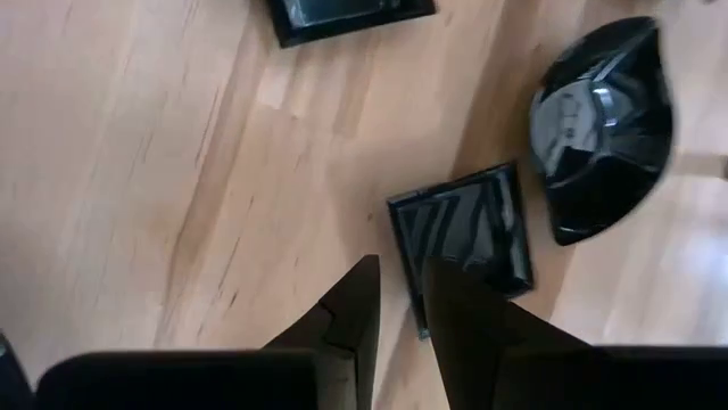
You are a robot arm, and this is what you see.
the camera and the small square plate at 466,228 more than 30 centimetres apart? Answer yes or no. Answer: no
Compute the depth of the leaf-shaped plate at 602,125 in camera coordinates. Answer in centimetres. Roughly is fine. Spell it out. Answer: seventeen centimetres
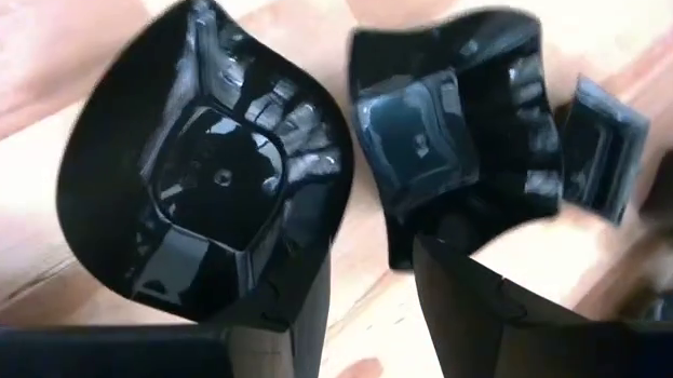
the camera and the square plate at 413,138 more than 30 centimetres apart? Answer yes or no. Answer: no
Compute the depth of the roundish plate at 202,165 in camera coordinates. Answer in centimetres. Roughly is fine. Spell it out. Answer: eleven centimetres
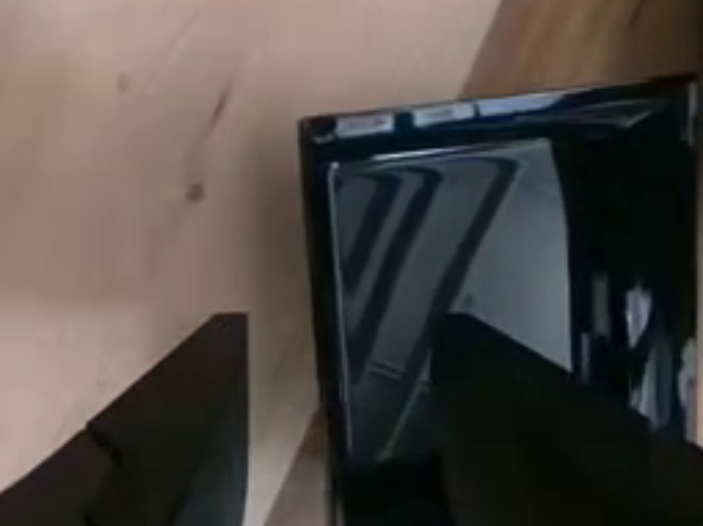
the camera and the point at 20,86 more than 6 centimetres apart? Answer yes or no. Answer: yes
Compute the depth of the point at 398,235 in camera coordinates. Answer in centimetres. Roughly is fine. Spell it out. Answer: eleven centimetres
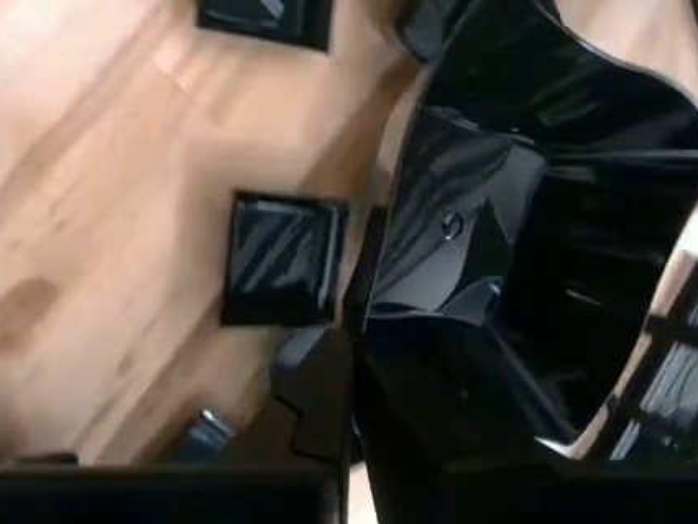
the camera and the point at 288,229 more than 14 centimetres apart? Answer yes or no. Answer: yes
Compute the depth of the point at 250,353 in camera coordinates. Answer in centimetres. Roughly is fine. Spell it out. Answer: twenty-six centimetres
